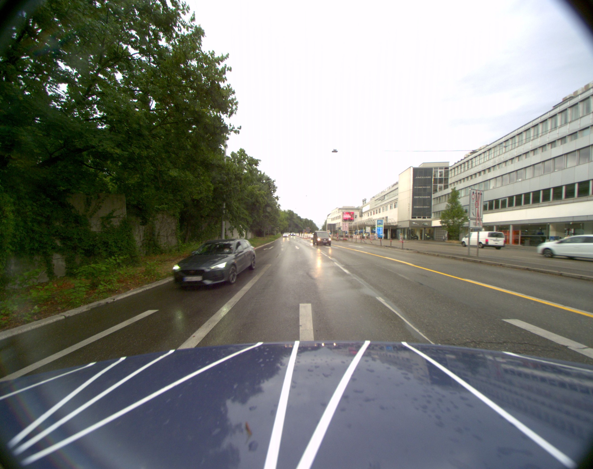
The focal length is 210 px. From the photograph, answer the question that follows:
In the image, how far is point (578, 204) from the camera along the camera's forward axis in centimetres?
2182

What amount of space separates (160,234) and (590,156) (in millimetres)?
39878

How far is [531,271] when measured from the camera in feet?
25.4

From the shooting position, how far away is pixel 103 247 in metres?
8.05

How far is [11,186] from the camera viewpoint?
585cm

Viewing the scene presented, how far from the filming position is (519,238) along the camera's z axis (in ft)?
97.0

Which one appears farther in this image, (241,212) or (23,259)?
(241,212)

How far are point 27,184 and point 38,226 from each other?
134 cm

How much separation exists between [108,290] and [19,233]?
279cm

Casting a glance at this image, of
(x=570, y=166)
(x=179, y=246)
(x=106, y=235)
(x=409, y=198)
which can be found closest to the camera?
(x=106, y=235)

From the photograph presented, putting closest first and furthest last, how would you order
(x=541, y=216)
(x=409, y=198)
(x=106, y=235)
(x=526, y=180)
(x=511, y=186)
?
1. (x=106, y=235)
2. (x=541, y=216)
3. (x=526, y=180)
4. (x=511, y=186)
5. (x=409, y=198)

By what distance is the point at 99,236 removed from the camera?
27.1 feet

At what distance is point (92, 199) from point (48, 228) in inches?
59.6

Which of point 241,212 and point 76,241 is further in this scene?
point 241,212

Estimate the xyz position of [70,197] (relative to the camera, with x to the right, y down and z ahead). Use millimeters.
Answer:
(-8330, -1427, 7633)

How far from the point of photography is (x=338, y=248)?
21.4 m

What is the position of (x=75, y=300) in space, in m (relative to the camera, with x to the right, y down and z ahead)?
(-5.42, 1.54, 5.07)

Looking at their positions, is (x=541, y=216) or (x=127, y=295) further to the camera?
(x=541, y=216)

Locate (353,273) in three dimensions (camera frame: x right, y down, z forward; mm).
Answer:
(2225, 1466, 8284)

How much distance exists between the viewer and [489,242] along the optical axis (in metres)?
22.3

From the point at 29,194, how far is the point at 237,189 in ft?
36.2

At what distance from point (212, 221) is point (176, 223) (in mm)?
5491

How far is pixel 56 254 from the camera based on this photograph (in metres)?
7.19
